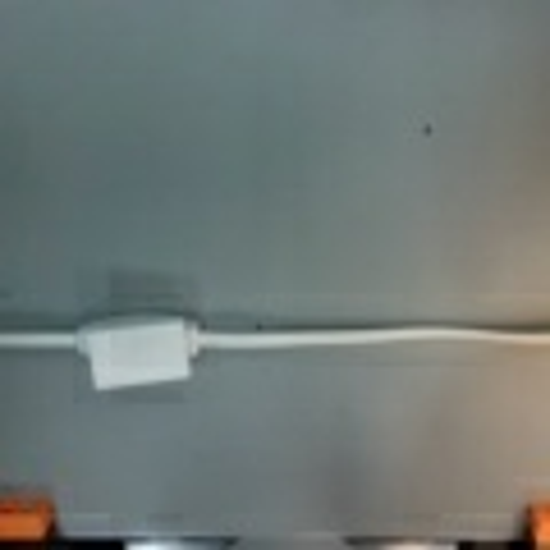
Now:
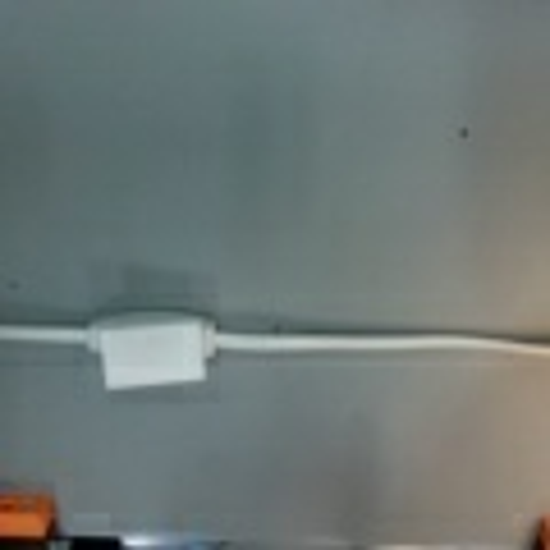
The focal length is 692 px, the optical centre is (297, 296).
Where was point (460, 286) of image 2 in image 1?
[434, 278]
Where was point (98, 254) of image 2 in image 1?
[84, 260]
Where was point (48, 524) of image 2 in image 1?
[47, 525]
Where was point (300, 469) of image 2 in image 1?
[289, 464]
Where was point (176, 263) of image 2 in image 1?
[159, 266]
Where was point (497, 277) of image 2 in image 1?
[469, 268]
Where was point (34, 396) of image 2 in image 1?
[29, 400]
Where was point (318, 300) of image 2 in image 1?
[298, 297]
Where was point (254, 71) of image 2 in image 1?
[223, 78]
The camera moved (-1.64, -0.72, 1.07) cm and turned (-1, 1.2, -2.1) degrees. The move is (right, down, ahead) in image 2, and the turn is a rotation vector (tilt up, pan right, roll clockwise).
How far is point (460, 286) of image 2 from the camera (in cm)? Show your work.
Same point in image 1: (434, 278)
Lens distortion: small
With the camera's turn undone = (434, 278) rotated by (1, -1.2, 2.1) degrees = (420, 271)
Parallax in x = 420 - 460 = -40 px
Pixels from centre = 420 - 297 = 123 px
Depth = (focal length × move right - pixels from centre × move ahead) / parallax = (692 × (-1.64) - 123 × 1.07) / (-40) = (-1134.88 - 131.61) / (-40) = -1266.49 / (-40) = 31.7 cm
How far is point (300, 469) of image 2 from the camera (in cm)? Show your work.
Same point in image 1: (289, 464)
Lens distortion: small
With the camera's turn undone = (289, 464) rotated by (1, -1.2, 2.1) degrees = (269, 451)
Parallax in x = 269 - 300 = -31 px
Pixels from centre = 269 - 297 = -28 px
Depth = (focal length × move right - pixels from centre × move ahead) / parallax = (692 × (-1.64) - (-28) × 1.07) / (-31) = (-1134.88 - (-29.96)) / (-31) = -1104.92 / (-31) = 35.6 cm
